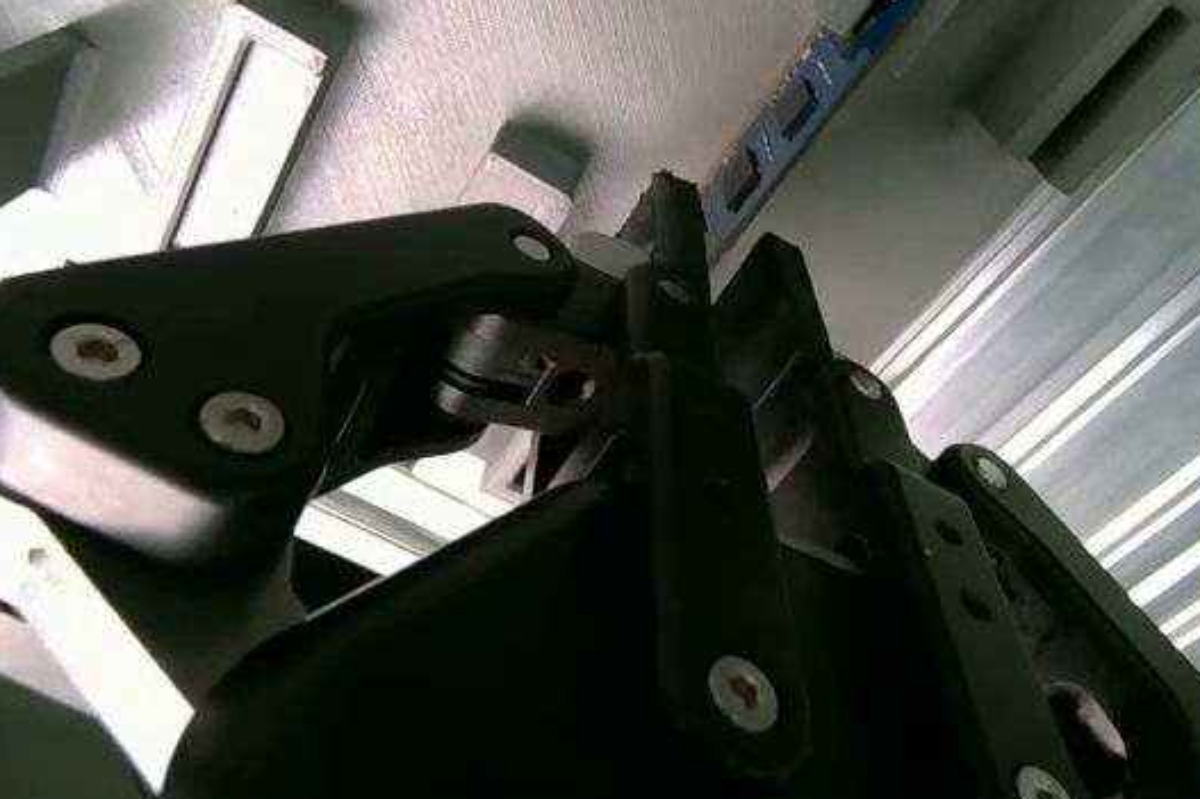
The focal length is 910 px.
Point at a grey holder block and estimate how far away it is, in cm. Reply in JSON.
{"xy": [1096, 73], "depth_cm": 13.3}
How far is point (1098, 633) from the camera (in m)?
0.099
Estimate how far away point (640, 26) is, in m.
0.155
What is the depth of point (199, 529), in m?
0.067
